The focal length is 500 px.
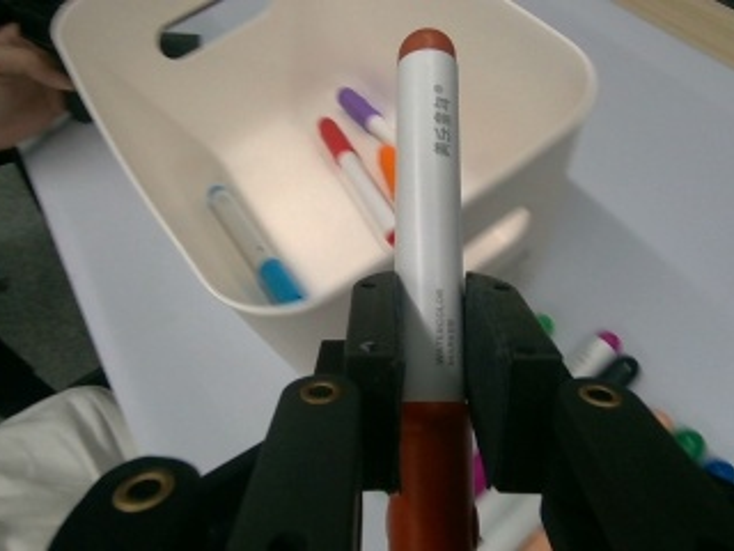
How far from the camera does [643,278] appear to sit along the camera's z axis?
0.305 m

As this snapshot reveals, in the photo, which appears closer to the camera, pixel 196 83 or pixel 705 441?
pixel 705 441

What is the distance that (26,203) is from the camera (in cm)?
143.9

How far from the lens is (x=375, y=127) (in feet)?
1.235

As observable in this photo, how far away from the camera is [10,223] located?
140.7 cm

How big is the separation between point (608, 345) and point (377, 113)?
9.15 inches

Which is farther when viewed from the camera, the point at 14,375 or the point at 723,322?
the point at 14,375

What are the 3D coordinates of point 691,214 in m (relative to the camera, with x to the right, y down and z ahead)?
(0.214, -0.040, 0.321)

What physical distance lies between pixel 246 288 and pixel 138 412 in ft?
0.343

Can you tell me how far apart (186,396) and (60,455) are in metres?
0.154

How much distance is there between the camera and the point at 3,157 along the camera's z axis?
19.20 inches

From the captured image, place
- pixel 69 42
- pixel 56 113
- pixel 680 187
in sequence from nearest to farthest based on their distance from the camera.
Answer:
pixel 69 42, pixel 680 187, pixel 56 113

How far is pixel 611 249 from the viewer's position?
1.045 ft

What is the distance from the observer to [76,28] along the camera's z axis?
0.284m

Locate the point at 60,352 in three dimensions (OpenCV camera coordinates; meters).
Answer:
(-0.710, 0.178, 1.170)

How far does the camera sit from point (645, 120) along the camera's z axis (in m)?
0.365

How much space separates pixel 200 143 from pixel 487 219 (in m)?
0.270

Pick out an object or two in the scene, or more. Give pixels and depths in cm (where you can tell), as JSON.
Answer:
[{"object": "bin", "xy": [560, 79], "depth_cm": 21.8}, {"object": "rust-red cap", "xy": [434, 471]}]
